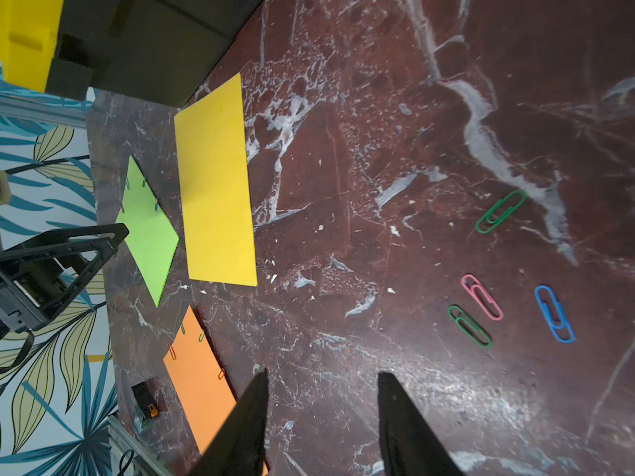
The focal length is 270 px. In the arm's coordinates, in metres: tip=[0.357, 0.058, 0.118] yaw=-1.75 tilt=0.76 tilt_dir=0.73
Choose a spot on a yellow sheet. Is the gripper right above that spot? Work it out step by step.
Yellow sheet: pixel (210, 131)
Going straight down, the gripper lands at: (418, 311)
Offset right in the image ≈ -0.246 m
Offset up in the image ≈ 0.159 m
Image right, in the arm's axes = (cos(yaw), sin(yaw)) = (cos(-1.75), sin(-1.75)) = (-0.178, -0.984)
Image up, in the arm's axes = (-sin(yaw), cos(yaw)) = (0.984, -0.178)
Move = offset right × image right + offset up × image up = -0.246 × (-0.178, -0.984) + 0.159 × (0.984, -0.178) = (0.200, 0.214) m
New position = tip + move = (0.357, 0.058) + (0.200, 0.214) = (0.557, 0.272) m
Length of the move = √(0.200² + 0.214²) = 0.293 m
Lined up (within 0.02 m)? 0.293 ≥ 0.02, so no
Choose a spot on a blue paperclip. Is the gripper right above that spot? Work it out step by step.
Blue paperclip: pixel (543, 304)
Going straight down, the gripper lands at: (418, 311)
Offset right in the image ≈ 0.065 m
Offset up in the image ≈ 0.016 m
Image right, in the arm's axes = (cos(yaw), sin(yaw)) = (cos(-1.75), sin(-1.75)) = (-0.178, -0.984)
Image up, in the arm's axes = (-sin(yaw), cos(yaw)) = (0.984, -0.178)
Move = offset right × image right + offset up × image up = 0.065 × (-0.178, -0.984) + 0.016 × (0.984, -0.178) = (0.004, -0.067) m
New position = tip + move = (0.357, 0.058) + (0.004, -0.067) = (0.361, -0.009) m
Length of the move = √(0.004² + (-0.067)²) = 0.067 m
Lined up (within 0.02 m)? 0.067 ≥ 0.02, so no
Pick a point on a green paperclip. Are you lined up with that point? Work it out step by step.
Green paperclip: pixel (474, 328)
Going straight down, the gripper lands at: (418, 311)
Offset right in the image ≈ 0.034 m
Offset up in the image ≈ -0.002 m
Image right, in the arm's axes = (cos(yaw), sin(yaw)) = (cos(-1.75), sin(-1.75)) = (-0.178, -0.984)
Image up, in the arm's axes = (-sin(yaw), cos(yaw)) = (0.984, -0.178)
Move = offset right × image right + offset up × image up = 0.034 × (-0.178, -0.984) + (-0.002) × (0.984, -0.178) = (-0.008, -0.033) m
New position = tip + move = (0.357, 0.058) + (-0.008, -0.033) = (0.349, 0.025) m
Length of the move = √((-0.008)² + (-0.033)²) = 0.034 m
Lined up (within 0.02 m)? 0.034 ≥ 0.02, so no
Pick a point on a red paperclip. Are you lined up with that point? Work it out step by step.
Red paperclip: pixel (477, 286)
Going straight down, the gripper lands at: (418, 311)
Offset right in the image ≈ 0.035 m
Offset up in the image ≈ 0.022 m
Image right, in the arm's axes = (cos(yaw), sin(yaw)) = (cos(-1.75), sin(-1.75)) = (-0.178, -0.984)
Image up, in the arm's axes = (-sin(yaw), cos(yaw)) = (0.984, -0.178)
Move = offset right × image right + offset up × image up = 0.035 × (-0.178, -0.984) + 0.022 × (0.984, -0.178) = (0.015, -0.038) m
New position = tip + move = (0.357, 0.058) + (0.015, -0.038) = (0.372, 0.020) m
Length of the move = √(0.015² + (-0.038)²) = 0.041 m
Lined up (within 0.02 m)? 0.041 ≥ 0.02, so no
